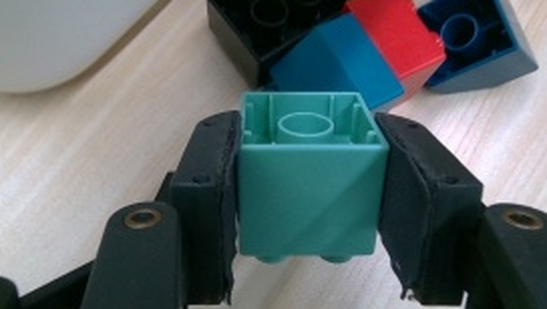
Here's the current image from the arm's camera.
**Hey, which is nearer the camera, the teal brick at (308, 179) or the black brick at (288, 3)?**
teal brick

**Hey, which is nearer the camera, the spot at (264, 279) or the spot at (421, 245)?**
spot at (421, 245)

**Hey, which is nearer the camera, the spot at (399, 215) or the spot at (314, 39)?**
spot at (399, 215)

